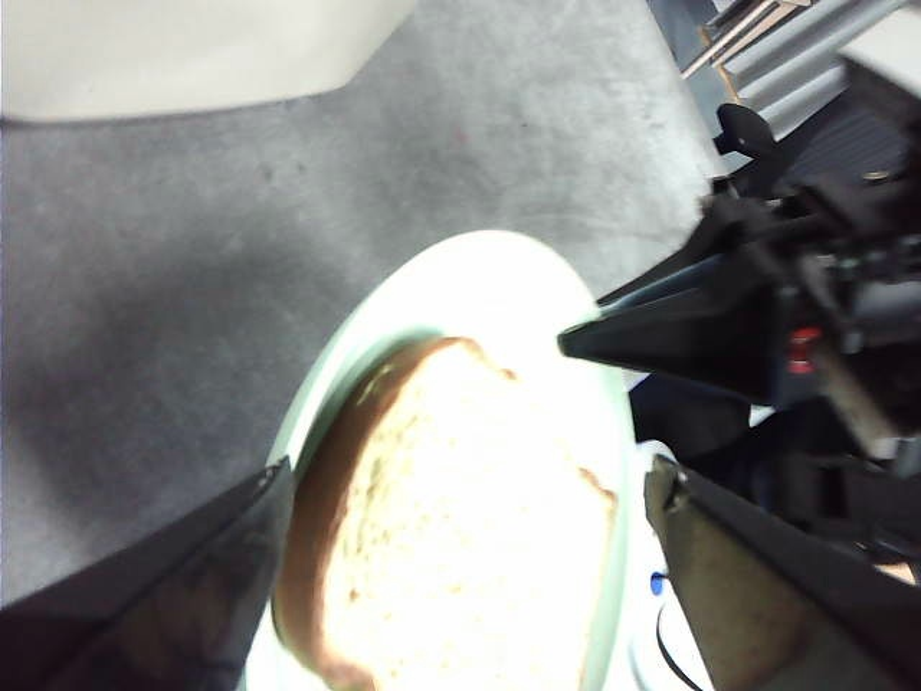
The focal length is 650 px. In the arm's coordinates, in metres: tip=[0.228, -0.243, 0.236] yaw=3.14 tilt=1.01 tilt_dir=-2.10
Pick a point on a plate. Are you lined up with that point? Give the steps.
Plate: at (491, 287)
Going straight down, the gripper lands at: (416, 496)
Gap right in the picture ~ 0.035 m
Gap up in the picture ~ 0.075 m
Picture right, in the arm's axes = (cos(yaw), sin(yaw)) = (cos(3.14), sin(3.14)) = (-1.000, 0.002)
Picture up, in the arm's axes = (-sin(yaw), cos(yaw)) = (-0.002, -1.000)
Move = gap right * picture right + gap up * picture up = 0.035 * (-1.000, 0.002) + 0.075 * (-0.002, -1.000) = (-0.035, -0.075) m
New position = tip + move = (0.228, -0.243) + (-0.035, -0.075) = (0.193, -0.318) m
Distance to move = sqrt((-0.035)**2 + (-0.075)**2) = 0.083 m
Lined up (within 0.02 m)? 0.083 >= 0.02, so no
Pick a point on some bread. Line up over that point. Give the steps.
Bread: at (449, 539)
Going straight down, the gripper lands at: (416, 496)
Gap right in the picture ~ 0.012 m
Gap up in the picture ~ -0.008 m
Picture right, in the arm's axes = (cos(yaw), sin(yaw)) = (cos(3.14), sin(3.14)) = (-1.000, 0.002)
Picture up, in the arm's axes = (-sin(yaw), cos(yaw)) = (-0.002, -1.000)
Move = gap right * picture right + gap up * picture up = 0.012 * (-1.000, 0.002) + (-0.008) * (-0.002, -1.000) = (-0.012, 0.008) m
New position = tip + move = (0.228, -0.243) + (-0.012, 0.008) = (0.216, -0.235) m
Distance to move = sqrt((-0.012)**2 + 0.008**2) = 0.014 m
Lined up before moving (within 0.02 m)? 0.014 < 0.02, so yes
